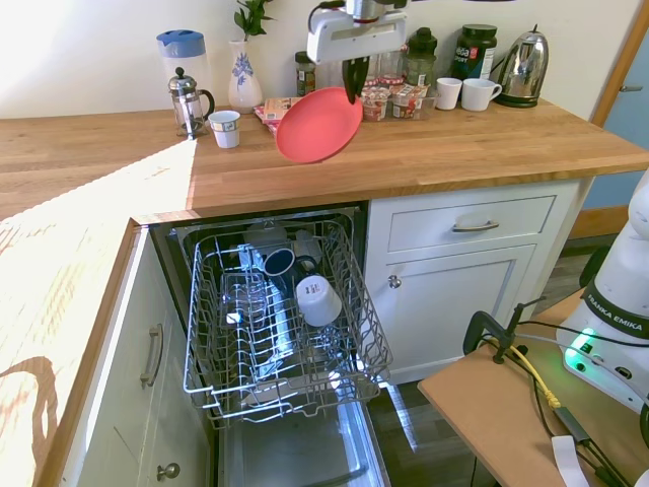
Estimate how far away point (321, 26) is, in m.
0.683
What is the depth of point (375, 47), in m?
0.759
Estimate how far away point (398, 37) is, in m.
0.767
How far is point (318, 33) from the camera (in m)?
0.689
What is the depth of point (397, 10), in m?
0.712
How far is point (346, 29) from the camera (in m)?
0.710
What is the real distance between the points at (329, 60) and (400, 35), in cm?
15.3
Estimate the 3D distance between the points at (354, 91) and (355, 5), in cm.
16.9
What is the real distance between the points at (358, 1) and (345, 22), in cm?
4.1
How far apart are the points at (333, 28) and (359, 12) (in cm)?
5.0
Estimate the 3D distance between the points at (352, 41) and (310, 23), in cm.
8.5
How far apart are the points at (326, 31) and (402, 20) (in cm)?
15.7
